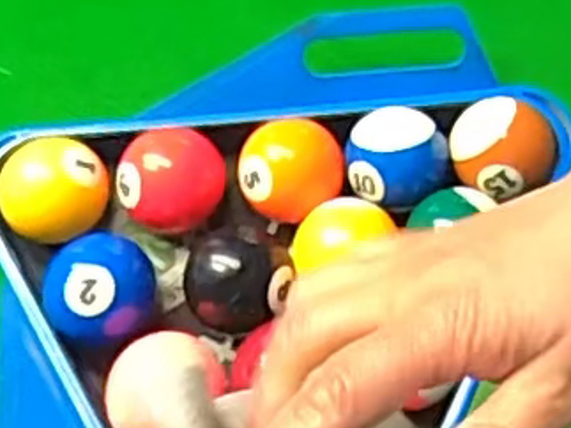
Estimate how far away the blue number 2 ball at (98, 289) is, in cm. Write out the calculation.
Edges: (41, 290), (157, 290)
Real span ≈ 5.9 cm
Span in the image = 157 - 41 = 116 px
Focal length ≈ 1030 px
Distance = focal length · real span / span in the image = 1030 · 5.9 / 116 = 52.4 cm
